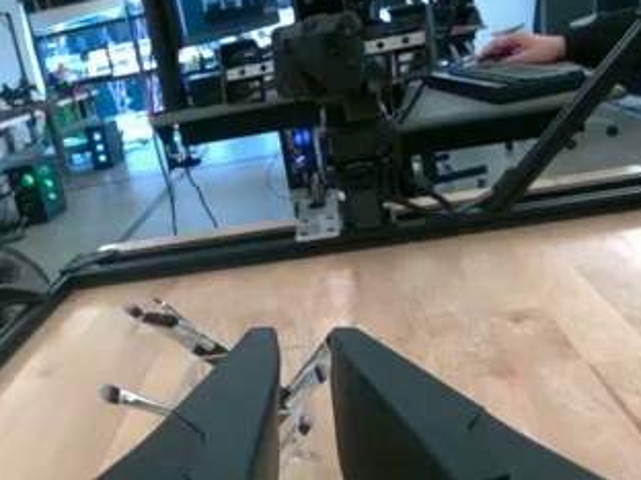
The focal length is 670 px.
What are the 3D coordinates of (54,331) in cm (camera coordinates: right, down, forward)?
(-28.7, 9.9, 68.6)

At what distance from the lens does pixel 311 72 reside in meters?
0.521

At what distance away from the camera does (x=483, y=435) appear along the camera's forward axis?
0.071 metres

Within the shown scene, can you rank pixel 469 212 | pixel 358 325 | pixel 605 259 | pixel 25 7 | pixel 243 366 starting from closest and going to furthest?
pixel 243 366 → pixel 358 325 → pixel 605 259 → pixel 469 212 → pixel 25 7

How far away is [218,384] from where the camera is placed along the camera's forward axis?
0.082m

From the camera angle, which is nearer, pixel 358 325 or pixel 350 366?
pixel 350 366

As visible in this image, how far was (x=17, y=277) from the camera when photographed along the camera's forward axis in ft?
8.390

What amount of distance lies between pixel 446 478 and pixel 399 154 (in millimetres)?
723

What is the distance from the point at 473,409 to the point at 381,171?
0.695m

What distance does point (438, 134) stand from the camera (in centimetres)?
111.3

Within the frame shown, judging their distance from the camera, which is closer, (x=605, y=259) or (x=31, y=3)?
(x=605, y=259)

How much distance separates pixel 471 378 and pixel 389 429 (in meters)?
0.429

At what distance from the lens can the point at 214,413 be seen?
0.239ft

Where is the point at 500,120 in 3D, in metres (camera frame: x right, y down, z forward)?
(0.281, -0.192, 1.106)

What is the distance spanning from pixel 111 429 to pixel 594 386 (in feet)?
1.101

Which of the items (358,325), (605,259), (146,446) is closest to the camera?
(146,446)

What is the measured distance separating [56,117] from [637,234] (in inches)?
194.63

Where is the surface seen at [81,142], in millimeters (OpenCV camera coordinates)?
(-1942, -789, 5177)

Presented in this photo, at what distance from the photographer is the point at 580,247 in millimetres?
687

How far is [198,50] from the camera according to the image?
124.8cm

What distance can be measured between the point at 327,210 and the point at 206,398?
76.5 centimetres

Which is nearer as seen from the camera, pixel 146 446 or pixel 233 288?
pixel 146 446

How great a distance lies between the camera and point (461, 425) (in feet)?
0.238
